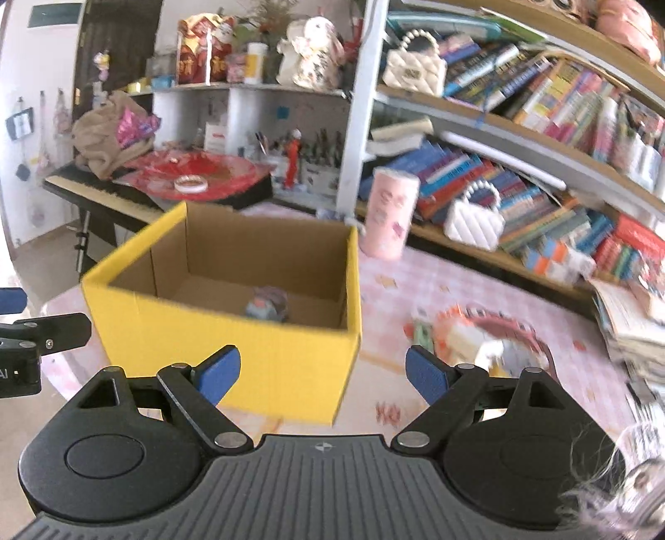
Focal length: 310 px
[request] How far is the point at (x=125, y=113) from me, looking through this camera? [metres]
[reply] It's 0.845 m away.
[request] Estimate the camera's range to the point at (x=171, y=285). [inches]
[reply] 15.2 in from the camera.
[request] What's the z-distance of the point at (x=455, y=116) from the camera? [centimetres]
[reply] Approximately 60.4 cm.
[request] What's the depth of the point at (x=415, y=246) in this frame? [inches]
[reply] Looks like 27.6 in.
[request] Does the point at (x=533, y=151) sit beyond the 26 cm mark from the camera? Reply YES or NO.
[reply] YES
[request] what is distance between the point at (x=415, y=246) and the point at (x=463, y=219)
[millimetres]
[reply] approx 140 mm
